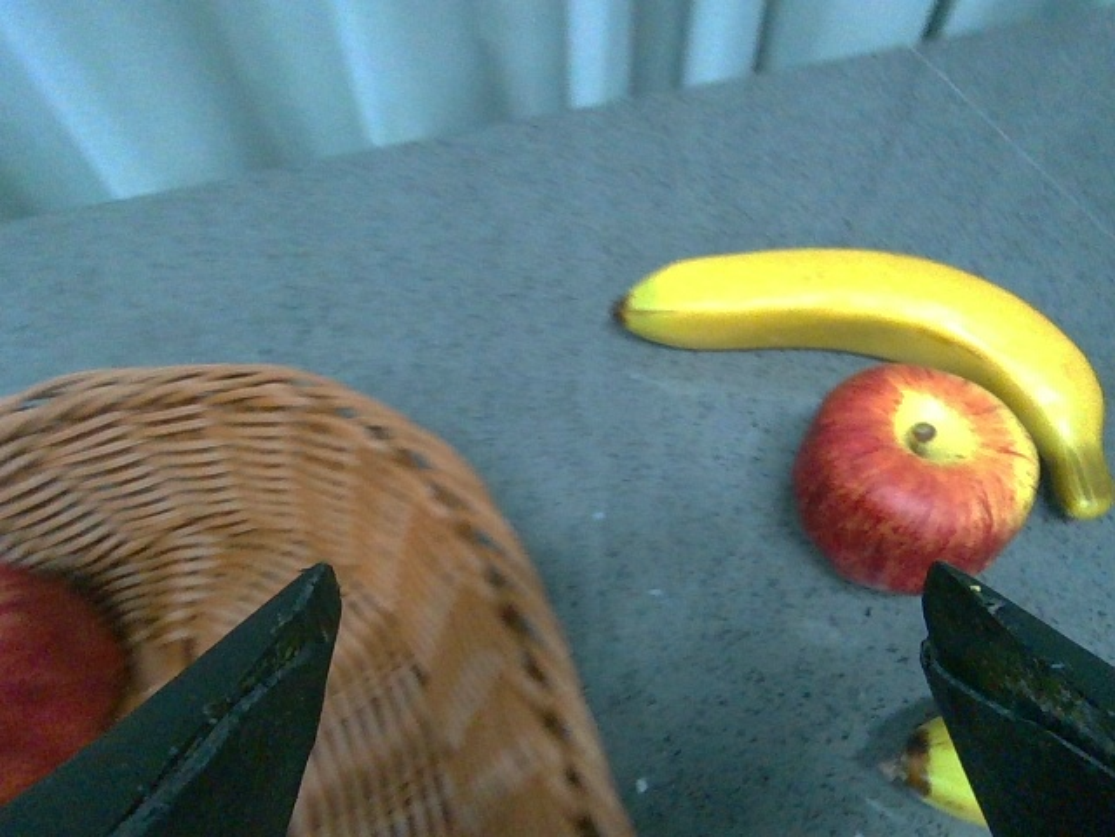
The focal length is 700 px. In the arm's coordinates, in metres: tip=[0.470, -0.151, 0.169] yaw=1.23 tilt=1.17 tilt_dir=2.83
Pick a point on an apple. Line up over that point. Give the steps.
Apple: pixel (917, 473)
Spot straight below the gripper: (604, 716)
Offset right in the image ~ 0.091 m
Offset up in the image ~ 0.066 m
Image right, in the arm's axes = (cos(yaw), sin(yaw)) = (cos(1.23), sin(1.23)) = (0.334, 0.942)
Image up, in the arm's axes = (-sin(yaw), cos(yaw)) = (-0.942, 0.334)
Move = offset right * image right + offset up * image up = 0.091 * (0.334, 0.942) + 0.066 * (-0.942, 0.334) = (-0.032, 0.108) m
New position = tip + move = (0.470, -0.151) + (-0.032, 0.108) = (0.438, -0.043) m
Distance to move = sqrt((-0.032)**2 + 0.108**2) = 0.113 m
Lined up before moving (within 0.02 m)? 0.113 >= 0.02, so no
